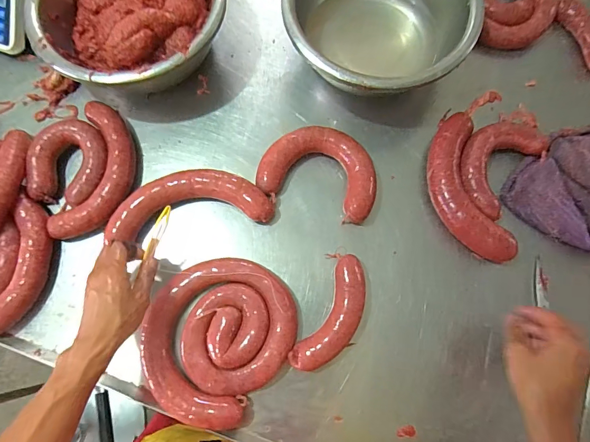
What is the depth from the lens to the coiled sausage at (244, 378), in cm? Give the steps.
Opposite edges: (220, 258), (220, 430)
Physical size across the view ~ 23.7 cm
Apparent size = 430 - 258 = 172 px
Focal length ~ 360 px
Depth = focal length * physical size / apparent size = 360 * 23.7 / 172 = 49.6 cm
